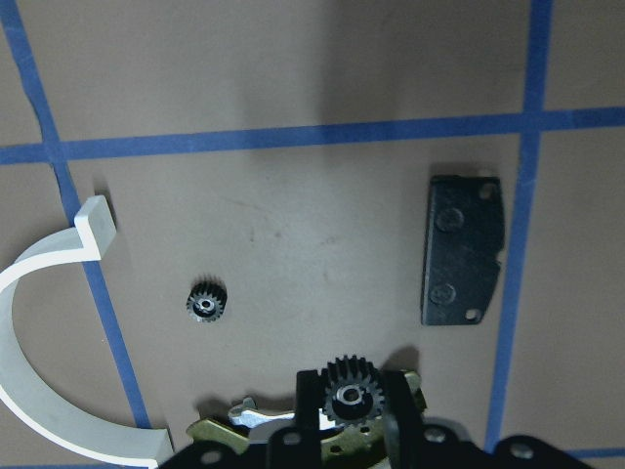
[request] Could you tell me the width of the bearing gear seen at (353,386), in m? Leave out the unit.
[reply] 0.019
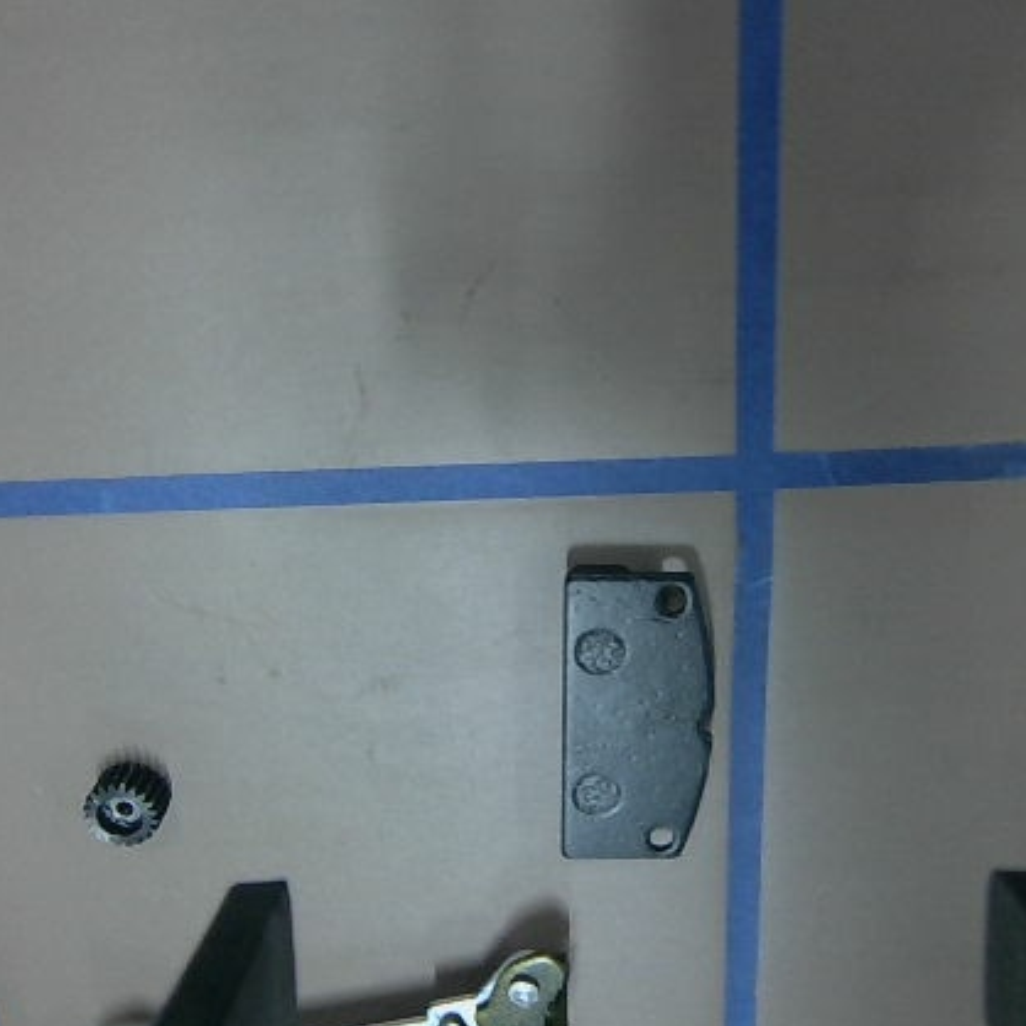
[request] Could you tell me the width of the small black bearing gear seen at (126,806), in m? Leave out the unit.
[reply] 0.020
